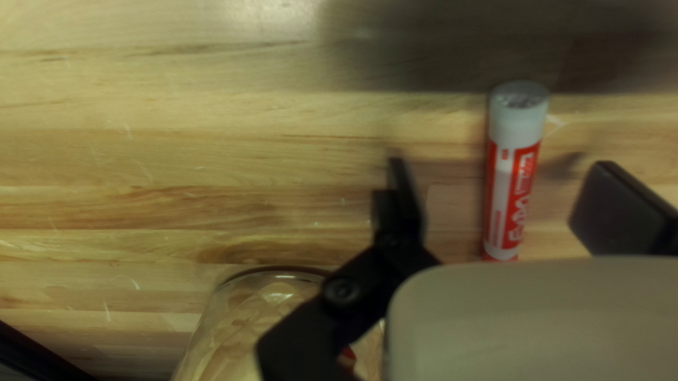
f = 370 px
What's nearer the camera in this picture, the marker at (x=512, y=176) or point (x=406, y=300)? point (x=406, y=300)
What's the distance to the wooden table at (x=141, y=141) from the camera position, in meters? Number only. 0.161
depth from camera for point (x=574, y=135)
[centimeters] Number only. 14.8
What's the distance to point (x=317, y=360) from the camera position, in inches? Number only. 3.3
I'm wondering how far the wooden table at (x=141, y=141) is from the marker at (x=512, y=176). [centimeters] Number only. 15.2
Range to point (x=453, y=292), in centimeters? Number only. 7.2
